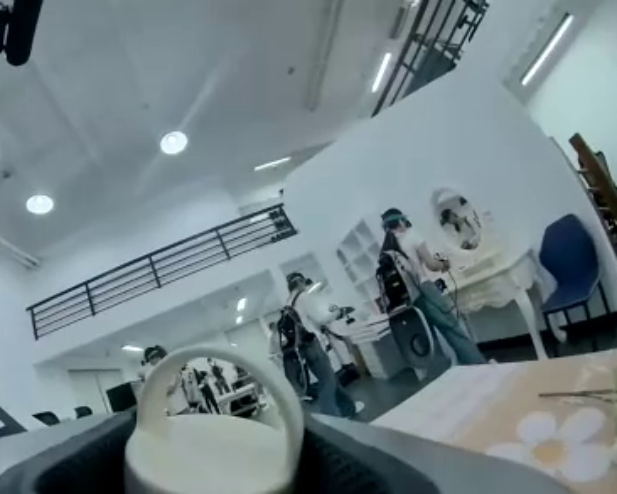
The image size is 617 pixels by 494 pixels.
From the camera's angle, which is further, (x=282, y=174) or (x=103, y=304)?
(x=282, y=174)

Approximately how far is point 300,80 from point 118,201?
500.3 cm

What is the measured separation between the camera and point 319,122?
23.067 ft

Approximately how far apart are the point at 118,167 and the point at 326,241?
4.335 meters

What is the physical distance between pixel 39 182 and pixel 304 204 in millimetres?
5144

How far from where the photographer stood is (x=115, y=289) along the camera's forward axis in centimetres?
390.9

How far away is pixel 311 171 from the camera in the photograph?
13.713ft

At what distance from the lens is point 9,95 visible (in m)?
1.878

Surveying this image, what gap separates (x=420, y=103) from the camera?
232.8 centimetres

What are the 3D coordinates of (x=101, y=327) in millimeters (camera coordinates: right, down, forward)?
(-3725, 1443, 3452)

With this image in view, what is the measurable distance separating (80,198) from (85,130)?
5.124 ft

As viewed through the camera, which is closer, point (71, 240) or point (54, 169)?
point (54, 169)

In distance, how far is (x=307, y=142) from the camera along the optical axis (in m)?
6.859

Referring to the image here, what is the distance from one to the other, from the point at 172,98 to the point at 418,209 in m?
4.445

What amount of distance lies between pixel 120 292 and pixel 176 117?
3.712m

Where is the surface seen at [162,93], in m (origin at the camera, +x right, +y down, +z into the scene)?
(-2.379, -2.936, 3.855)

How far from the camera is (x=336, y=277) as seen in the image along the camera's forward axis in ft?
14.016

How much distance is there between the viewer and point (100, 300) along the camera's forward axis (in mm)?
3713

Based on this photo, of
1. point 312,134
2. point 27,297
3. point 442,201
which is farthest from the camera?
point 312,134

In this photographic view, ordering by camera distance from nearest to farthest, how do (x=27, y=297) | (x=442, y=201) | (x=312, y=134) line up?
1. (x=442, y=201)
2. (x=27, y=297)
3. (x=312, y=134)

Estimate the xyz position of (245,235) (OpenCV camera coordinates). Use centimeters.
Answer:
(-126.6, -26.3, 514.9)

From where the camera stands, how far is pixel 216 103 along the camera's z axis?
476.0 centimetres

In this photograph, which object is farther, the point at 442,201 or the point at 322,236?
the point at 322,236
